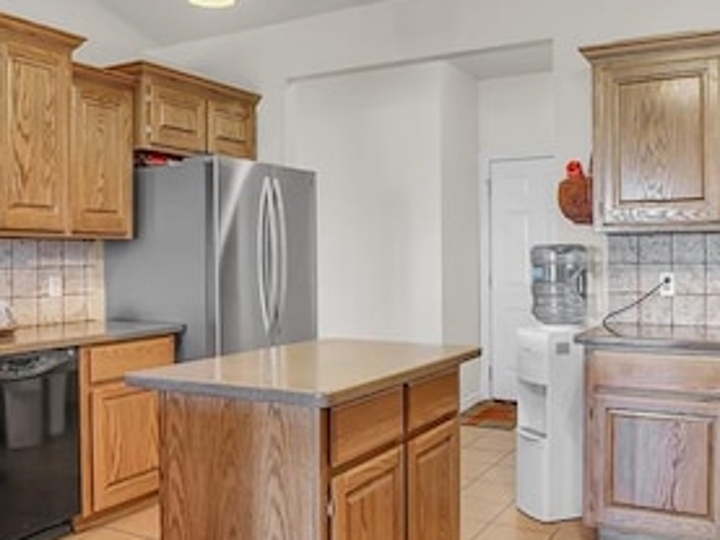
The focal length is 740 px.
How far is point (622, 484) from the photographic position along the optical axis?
3.00 m

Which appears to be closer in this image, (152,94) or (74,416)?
(74,416)

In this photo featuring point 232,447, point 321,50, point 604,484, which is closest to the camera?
point 232,447

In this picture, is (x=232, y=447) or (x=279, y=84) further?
(x=279, y=84)

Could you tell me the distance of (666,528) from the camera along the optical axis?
115 inches

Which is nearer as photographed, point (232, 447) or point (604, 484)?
point (232, 447)

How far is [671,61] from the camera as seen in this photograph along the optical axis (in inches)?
122

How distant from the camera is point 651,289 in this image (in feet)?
11.6

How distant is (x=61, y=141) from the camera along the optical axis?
138 inches

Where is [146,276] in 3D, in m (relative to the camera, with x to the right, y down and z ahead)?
(-1.13, 0.03, 3.95)

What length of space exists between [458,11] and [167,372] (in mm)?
2845

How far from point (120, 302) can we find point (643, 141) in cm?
279

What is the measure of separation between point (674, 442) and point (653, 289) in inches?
34.3

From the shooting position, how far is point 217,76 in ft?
16.3

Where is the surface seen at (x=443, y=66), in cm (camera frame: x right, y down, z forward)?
(59, -143, 512)

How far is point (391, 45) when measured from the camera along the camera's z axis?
431cm

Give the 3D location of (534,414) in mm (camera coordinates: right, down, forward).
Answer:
(806, 660, 3393)

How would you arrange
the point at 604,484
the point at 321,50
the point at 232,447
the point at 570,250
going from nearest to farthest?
the point at 232,447, the point at 604,484, the point at 570,250, the point at 321,50

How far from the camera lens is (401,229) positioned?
5.37 metres

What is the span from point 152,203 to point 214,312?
2.35 feet

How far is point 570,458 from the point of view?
333 centimetres

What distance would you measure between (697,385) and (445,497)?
1126mm

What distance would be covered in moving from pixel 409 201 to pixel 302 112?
994mm
